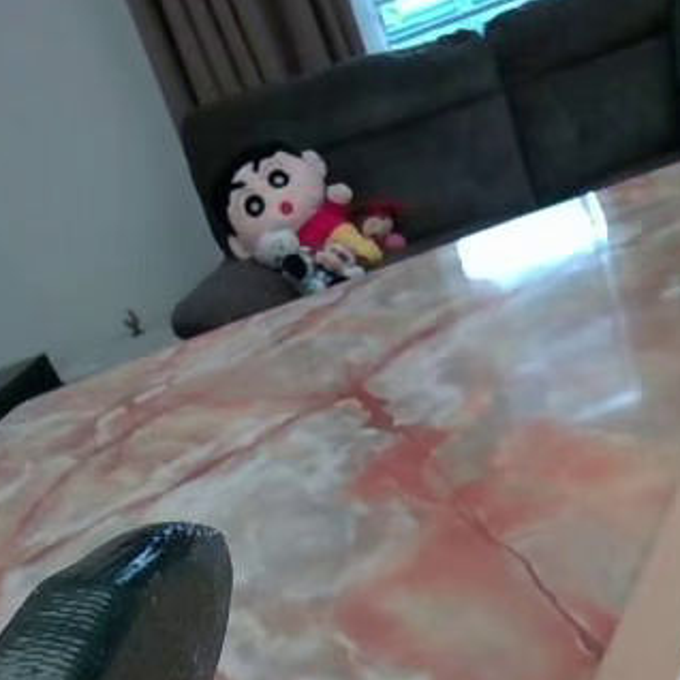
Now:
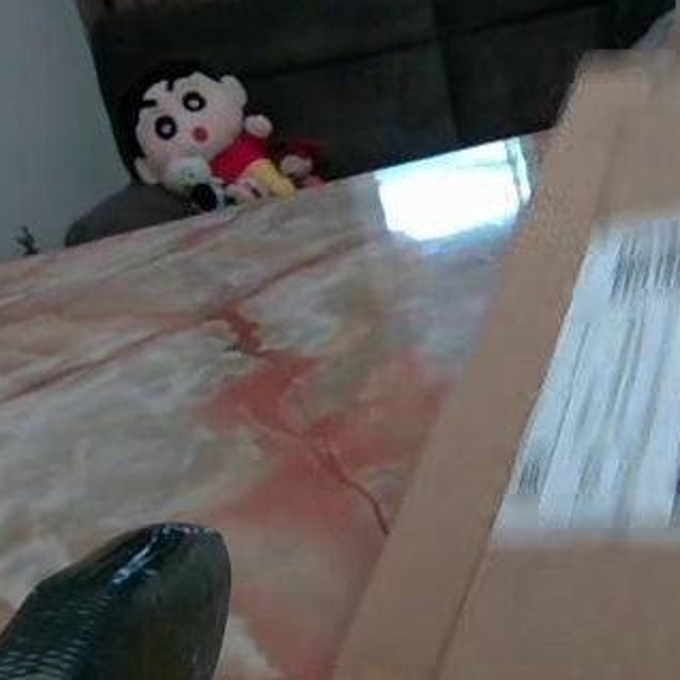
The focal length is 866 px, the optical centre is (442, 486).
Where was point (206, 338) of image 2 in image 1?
[341, 417]
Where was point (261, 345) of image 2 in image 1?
[394, 420]
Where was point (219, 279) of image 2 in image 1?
[341, 358]
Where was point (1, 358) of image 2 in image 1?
[159, 449]
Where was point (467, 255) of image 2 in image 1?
[570, 316]
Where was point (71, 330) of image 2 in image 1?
[217, 418]
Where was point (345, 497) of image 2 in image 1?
[499, 558]
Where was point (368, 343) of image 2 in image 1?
[493, 411]
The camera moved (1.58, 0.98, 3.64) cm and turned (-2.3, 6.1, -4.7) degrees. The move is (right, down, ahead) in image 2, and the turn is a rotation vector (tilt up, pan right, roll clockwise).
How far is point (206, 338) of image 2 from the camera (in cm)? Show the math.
Same point in image 1: (341, 417)
Lens distortion: small
Corrected for the turn = (341, 417) rotated by (2.3, -6.1, 4.7) degrees = (253, 368)
Disparity in x = 253 - 206 = 47 px
Pixels from centre = 253 - 442 = -189 px
Depth = (focal length * move right - pixels from centre * move ahead) / disparity = (866 * 1.58 - (-189) * 3.64) / 47 = (1368.28 - (-687.96)) / 47 = 2056.24 / 47 = 43.7 cm
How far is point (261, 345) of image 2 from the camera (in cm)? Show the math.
Same point in image 1: (394, 420)
Lens distortion: small
Corrected for the turn = (394, 420) rotated by (2.3, -6.1, 4.7) degrees = (307, 376)
Disparity in x = 307 - 261 = 46 px
Pixels from centre = 307 - 442 = -135 px
Depth = (focal length * move right - pixels from centre * move ahead) / disparity = (866 * 1.58 - (-135) * 3.64) / 46 = (1368.28 - (-491.4)) / 46 = 1859.68 / 46 = 40.4 cm
